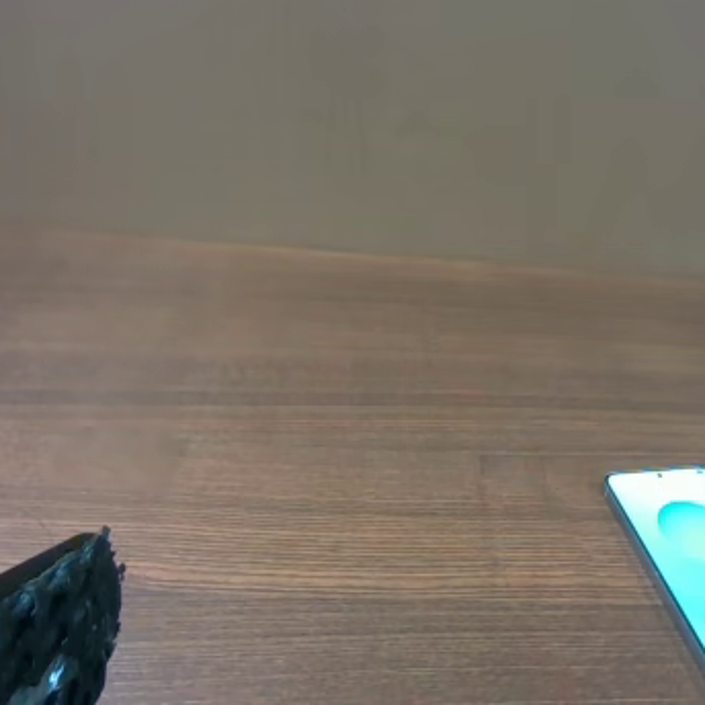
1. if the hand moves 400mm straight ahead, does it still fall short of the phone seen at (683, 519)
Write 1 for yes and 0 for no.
0
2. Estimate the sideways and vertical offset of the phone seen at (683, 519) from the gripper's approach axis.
right 5.0in, down 6.5in
